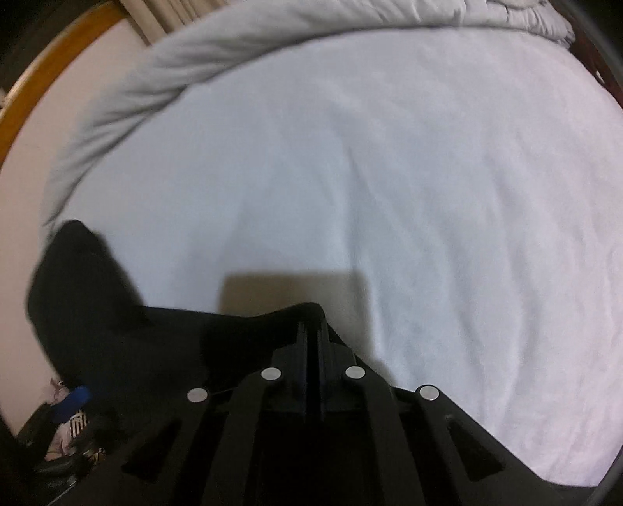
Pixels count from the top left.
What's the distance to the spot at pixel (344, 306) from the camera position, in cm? That's 14.0cm.
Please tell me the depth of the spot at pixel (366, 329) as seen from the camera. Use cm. About 13.3cm from the camera.
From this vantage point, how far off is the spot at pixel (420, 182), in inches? Roughly 6.1in from the viewpoint.
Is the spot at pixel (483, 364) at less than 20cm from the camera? Yes
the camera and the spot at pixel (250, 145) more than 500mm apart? No
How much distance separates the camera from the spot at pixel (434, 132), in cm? It's about 16.7cm away.
